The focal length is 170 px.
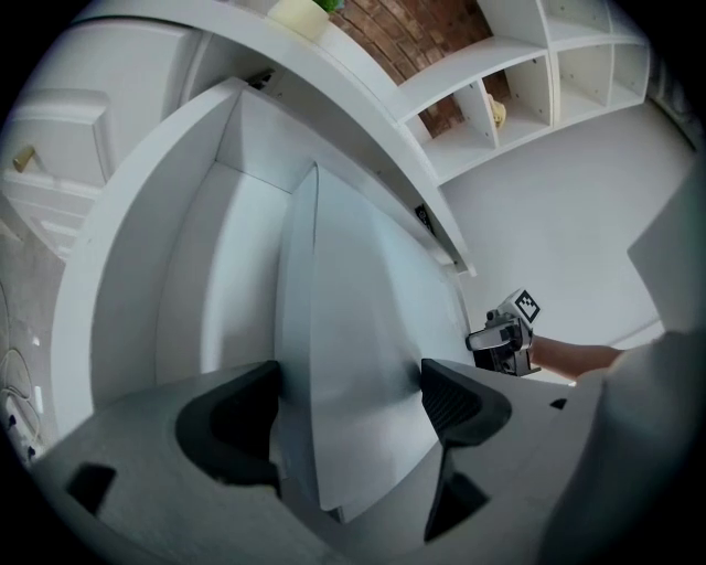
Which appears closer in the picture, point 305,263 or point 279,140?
point 305,263

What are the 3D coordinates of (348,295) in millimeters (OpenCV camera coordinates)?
(-3, 7, 88)

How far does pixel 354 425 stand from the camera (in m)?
0.06

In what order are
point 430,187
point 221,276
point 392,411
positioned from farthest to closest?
point 430,187 → point 221,276 → point 392,411

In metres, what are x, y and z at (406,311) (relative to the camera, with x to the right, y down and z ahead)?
(0.038, 0.021, 0.113)

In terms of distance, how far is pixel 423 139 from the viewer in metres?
0.54

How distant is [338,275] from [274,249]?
0.09 meters

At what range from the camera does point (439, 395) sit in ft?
0.22

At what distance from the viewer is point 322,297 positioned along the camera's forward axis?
77 millimetres

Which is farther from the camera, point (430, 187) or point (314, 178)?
point (430, 187)

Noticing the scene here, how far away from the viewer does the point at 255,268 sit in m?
0.12

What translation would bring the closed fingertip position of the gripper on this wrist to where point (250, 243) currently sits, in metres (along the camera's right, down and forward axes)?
(-0.094, -0.086, 0.015)

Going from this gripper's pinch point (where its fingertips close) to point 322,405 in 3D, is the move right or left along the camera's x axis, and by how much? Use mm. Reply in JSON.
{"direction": "left", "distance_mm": 20}

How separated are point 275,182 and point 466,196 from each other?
95.9 centimetres

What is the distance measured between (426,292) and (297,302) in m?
0.11

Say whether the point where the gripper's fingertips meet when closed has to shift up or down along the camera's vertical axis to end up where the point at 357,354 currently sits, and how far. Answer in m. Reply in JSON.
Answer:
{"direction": "up", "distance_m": 0.018}

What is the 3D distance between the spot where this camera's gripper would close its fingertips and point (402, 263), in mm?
78

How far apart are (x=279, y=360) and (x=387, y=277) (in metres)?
0.08

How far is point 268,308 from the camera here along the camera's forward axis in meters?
0.12

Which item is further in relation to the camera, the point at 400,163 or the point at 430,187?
the point at 430,187

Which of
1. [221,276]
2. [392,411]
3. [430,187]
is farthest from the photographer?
[430,187]

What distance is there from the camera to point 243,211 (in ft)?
0.41

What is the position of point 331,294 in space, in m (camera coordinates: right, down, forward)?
(-0.011, 0.006, 0.081)

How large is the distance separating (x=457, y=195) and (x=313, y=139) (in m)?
0.95

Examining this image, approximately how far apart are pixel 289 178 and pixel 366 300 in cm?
15.1

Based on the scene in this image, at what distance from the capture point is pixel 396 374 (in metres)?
0.09

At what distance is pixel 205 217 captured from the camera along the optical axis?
0.10 meters
